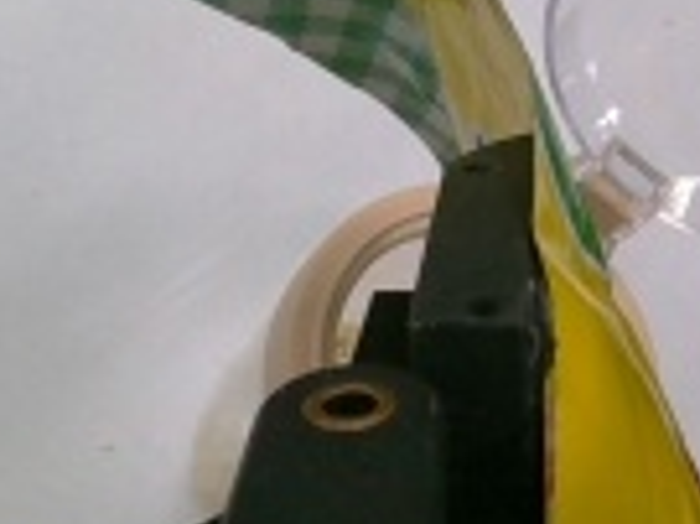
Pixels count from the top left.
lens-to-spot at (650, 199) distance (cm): 23.1
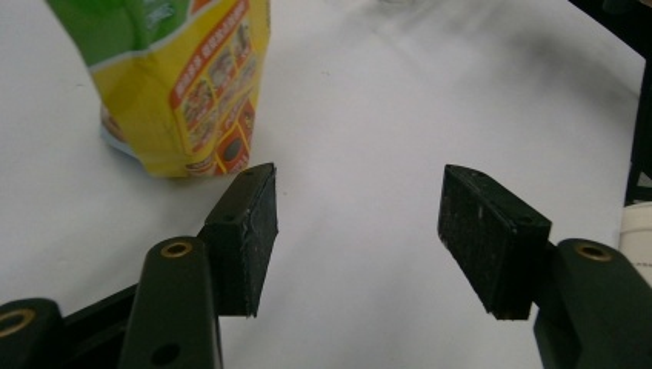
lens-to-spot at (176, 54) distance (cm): 8.7
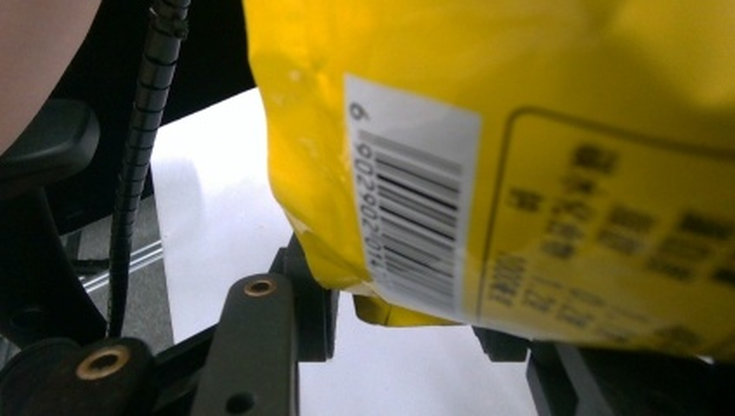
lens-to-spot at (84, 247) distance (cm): 122.1
